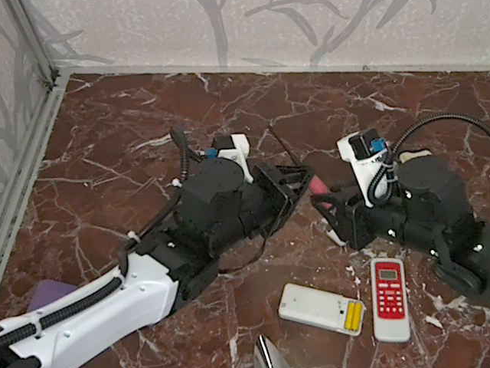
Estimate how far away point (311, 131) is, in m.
1.149
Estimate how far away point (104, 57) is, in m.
1.270
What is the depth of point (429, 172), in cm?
63.0
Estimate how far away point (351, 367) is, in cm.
84.8
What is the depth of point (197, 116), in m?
1.173
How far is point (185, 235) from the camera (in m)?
0.661
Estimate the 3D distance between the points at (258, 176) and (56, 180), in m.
0.527
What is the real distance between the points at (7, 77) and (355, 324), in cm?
82.7
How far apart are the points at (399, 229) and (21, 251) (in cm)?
66.9
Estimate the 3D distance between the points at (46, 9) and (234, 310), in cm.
72.2
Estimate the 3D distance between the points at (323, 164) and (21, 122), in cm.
65.2
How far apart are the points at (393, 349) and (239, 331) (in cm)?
24.0
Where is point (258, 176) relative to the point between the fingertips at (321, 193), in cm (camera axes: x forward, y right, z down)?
-7.0, -8.6, -3.1
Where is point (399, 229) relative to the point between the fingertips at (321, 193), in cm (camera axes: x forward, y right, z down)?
-10.9, 9.1, 3.0
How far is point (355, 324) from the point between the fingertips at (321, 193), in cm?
23.6
